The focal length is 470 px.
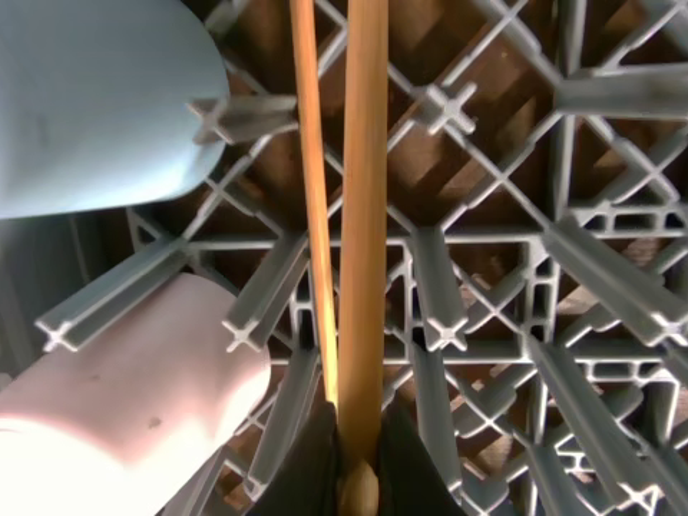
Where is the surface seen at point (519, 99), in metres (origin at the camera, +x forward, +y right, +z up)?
(0.177, 0.067, 0.061)

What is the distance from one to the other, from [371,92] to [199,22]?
12.1 cm

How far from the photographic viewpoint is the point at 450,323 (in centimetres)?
11.4

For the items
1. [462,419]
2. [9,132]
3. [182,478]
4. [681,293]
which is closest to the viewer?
[9,132]

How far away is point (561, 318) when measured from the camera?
198 mm

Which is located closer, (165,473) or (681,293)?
(165,473)

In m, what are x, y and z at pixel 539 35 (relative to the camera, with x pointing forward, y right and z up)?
(0.167, 0.071, 0.081)

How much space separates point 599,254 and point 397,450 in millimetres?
110

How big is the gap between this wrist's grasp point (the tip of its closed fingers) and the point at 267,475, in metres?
0.058

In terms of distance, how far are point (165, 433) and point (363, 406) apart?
0.294ft

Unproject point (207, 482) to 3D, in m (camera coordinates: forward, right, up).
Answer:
(0.212, -0.062, -0.103)

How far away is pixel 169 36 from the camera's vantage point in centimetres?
13.8

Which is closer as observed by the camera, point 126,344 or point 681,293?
point 126,344

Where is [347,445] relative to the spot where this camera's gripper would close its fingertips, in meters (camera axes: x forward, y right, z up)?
(-0.018, 0.000, 0.004)

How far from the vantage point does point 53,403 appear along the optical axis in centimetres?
12.7

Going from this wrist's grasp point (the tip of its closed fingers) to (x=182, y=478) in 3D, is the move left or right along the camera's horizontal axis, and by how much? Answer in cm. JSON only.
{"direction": "left", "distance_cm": 5.2}

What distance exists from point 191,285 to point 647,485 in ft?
0.539

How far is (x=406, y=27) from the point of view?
17.6 centimetres

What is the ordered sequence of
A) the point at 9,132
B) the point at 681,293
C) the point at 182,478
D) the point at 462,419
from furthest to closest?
the point at 462,419 > the point at 681,293 > the point at 182,478 > the point at 9,132

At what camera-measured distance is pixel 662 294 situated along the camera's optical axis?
0.117m

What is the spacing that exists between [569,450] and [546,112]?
15.1cm

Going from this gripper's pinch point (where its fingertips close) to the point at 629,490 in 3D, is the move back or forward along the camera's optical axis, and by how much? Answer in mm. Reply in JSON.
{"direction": "forward", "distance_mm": 31}

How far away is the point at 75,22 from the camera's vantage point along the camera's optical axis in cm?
10.9

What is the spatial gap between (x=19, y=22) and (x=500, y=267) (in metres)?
0.178

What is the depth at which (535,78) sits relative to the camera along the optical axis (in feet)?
0.568

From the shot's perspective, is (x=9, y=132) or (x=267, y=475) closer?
(x=9, y=132)

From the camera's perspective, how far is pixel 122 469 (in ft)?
0.417
